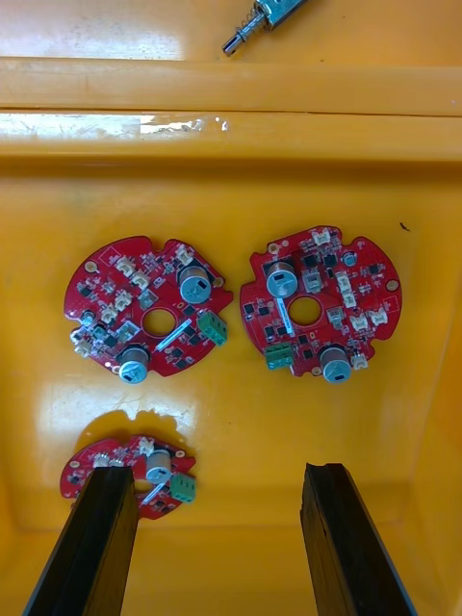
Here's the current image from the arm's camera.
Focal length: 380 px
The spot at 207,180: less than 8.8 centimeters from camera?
nope

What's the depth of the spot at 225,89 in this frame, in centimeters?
roughly 13.0 centimeters

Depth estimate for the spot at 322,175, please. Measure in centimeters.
roughly 20.0 centimeters

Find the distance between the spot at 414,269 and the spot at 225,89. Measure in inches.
roughly 6.1 inches

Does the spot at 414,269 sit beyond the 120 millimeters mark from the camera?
yep

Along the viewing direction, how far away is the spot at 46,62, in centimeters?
roughly 12.5 centimeters

